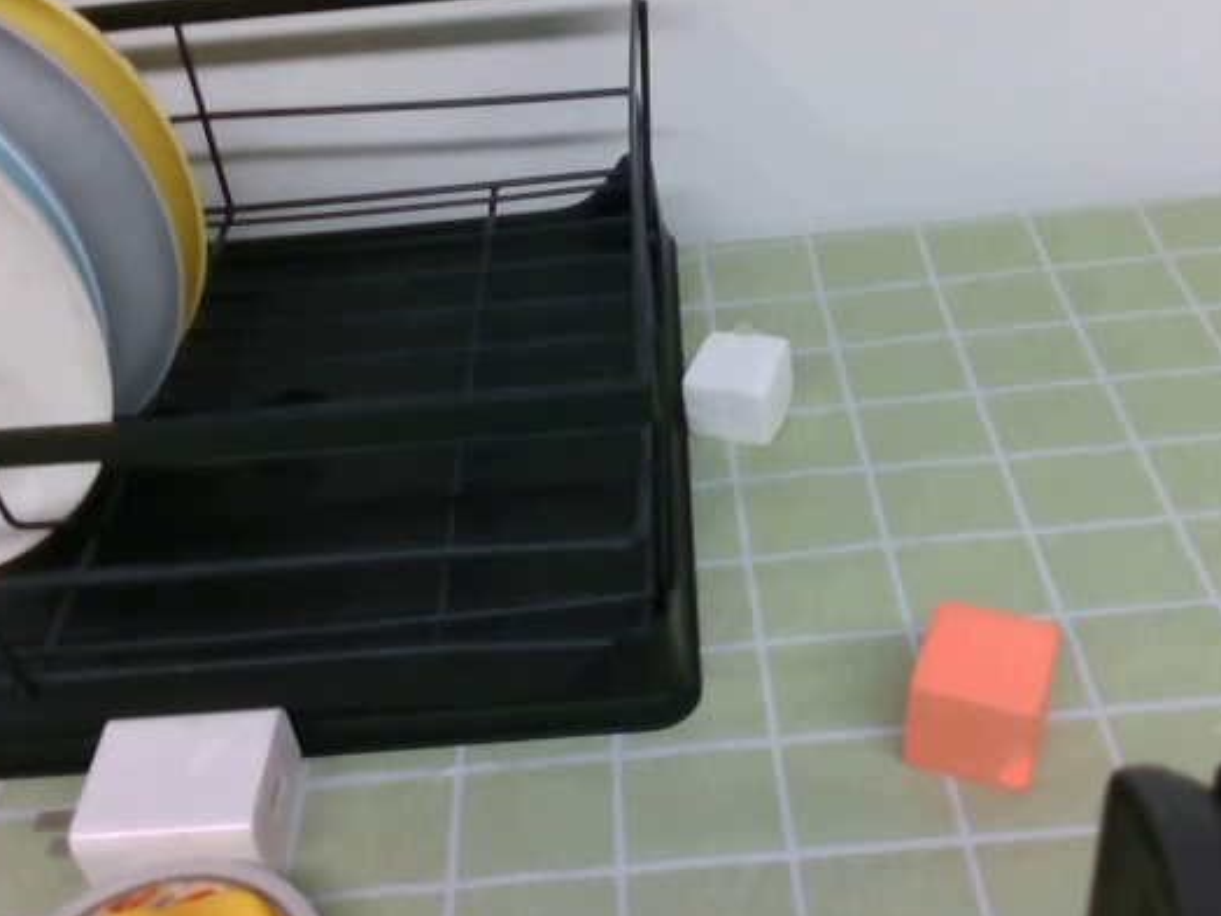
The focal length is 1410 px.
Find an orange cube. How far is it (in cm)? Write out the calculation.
Position in the image: (984, 695)
Opposite edges: (962, 780), (996, 611)
Apparent span = √((996 − 962)² + (780 − 611)²) = 172 px
Real span ≈ 5.4 cm
Depth = focal length × real span / apparent span = 1410 × 5.4 / 172 = 44.3 cm
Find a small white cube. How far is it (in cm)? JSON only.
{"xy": [735, 388], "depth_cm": 56.9}
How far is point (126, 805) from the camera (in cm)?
41.6
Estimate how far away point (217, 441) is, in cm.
37.2
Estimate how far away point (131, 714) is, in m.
0.447
